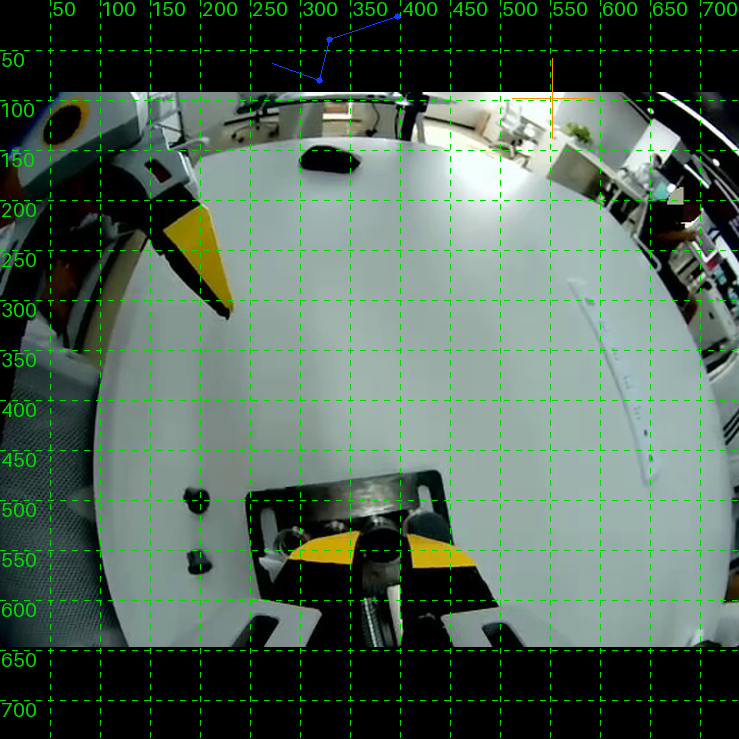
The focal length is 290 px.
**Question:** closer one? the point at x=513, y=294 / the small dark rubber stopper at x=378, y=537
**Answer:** small dark rubber stopper at x=378, y=537

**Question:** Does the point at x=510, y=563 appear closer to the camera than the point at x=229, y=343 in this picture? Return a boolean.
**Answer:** True

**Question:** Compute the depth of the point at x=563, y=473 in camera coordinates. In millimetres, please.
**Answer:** 206

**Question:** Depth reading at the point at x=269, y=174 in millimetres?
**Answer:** 361

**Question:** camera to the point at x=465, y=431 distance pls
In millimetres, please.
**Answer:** 212

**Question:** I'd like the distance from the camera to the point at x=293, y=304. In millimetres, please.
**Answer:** 246

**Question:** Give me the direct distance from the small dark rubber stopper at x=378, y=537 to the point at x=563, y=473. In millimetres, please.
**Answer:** 201

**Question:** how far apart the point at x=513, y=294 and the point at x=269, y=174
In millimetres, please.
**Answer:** 397

